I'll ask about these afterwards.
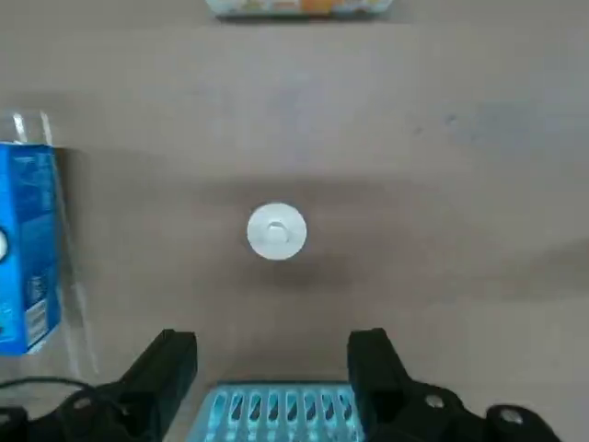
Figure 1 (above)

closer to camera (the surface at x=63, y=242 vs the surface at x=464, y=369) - the surface at x=63, y=242
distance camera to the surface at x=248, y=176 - 0.353 m
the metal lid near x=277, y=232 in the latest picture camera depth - 0.362 m
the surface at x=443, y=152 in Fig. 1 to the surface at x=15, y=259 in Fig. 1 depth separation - 0.072 m
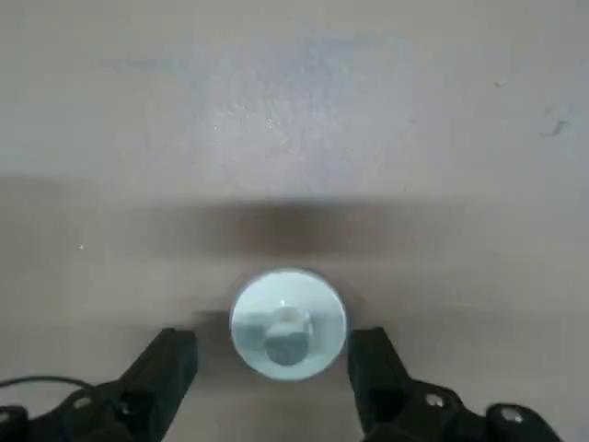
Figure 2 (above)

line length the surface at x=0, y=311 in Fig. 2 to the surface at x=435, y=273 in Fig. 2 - 0.237 m
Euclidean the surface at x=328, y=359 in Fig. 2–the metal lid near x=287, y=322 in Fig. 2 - 0.031 m
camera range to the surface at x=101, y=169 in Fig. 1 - 0.347 m
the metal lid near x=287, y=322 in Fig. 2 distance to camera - 0.175 m
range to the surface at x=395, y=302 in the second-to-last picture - 0.390 m
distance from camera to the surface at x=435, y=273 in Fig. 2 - 0.190 m
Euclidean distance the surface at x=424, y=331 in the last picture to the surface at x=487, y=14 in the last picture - 0.165 m
